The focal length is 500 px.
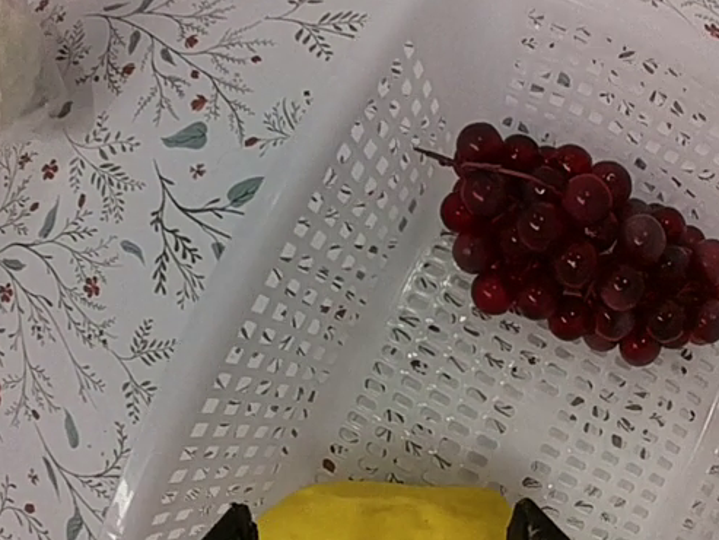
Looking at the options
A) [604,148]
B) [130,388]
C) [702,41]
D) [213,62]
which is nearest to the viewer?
[702,41]

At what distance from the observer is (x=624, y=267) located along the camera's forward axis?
0.17m

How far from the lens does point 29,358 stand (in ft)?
0.95

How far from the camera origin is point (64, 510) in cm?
26.5

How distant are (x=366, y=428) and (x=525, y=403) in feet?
0.27

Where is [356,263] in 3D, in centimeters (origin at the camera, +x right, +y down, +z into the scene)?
(-0.1, -0.3, 21.8)

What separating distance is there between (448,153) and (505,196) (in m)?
0.05

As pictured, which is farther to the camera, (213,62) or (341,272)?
(213,62)

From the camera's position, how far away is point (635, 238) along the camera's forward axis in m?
0.17

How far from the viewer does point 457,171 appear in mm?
217

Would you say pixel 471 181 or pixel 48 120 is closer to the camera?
pixel 471 181

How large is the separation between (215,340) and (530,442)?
6.37 inches

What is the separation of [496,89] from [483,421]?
161 millimetres

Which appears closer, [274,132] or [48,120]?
[274,132]

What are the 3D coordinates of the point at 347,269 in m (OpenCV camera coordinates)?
(-0.005, 0.000, 0.215)

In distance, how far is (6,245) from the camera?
311mm

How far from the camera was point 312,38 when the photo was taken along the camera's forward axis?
297 mm

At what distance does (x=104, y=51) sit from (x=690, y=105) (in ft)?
1.28

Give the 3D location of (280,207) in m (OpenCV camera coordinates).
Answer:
(-0.026, -0.021, 0.164)

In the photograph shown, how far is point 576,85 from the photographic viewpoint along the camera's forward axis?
199mm

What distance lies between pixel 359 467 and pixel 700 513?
182mm

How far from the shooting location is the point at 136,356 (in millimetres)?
275

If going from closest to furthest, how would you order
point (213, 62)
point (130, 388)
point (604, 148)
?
point (604, 148)
point (130, 388)
point (213, 62)
